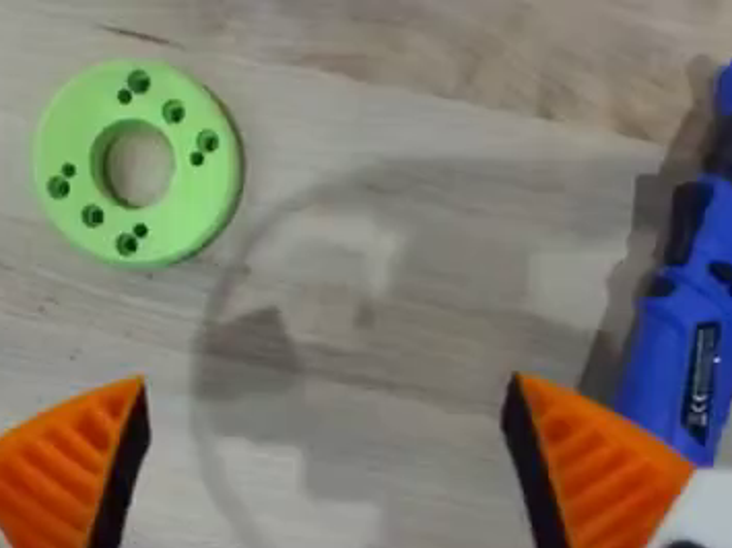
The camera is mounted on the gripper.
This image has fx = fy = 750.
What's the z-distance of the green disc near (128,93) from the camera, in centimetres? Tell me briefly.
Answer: Along the camera's viewing axis, the green disc near (128,93) is 32.5cm out.
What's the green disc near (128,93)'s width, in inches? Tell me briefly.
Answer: The width of the green disc near (128,93) is 3.5in.
